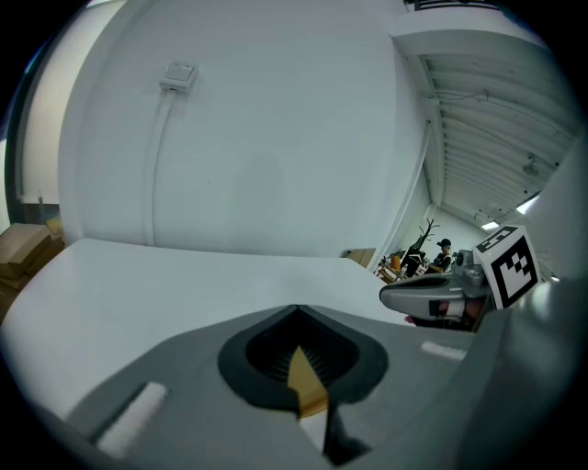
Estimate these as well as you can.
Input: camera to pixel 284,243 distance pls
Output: It's about 61.9 cm away.
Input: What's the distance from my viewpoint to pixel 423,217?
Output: About 300.1 cm from the camera.
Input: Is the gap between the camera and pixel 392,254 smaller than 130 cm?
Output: No
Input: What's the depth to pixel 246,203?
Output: It's about 44.9 cm away.
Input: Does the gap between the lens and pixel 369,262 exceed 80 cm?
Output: Yes
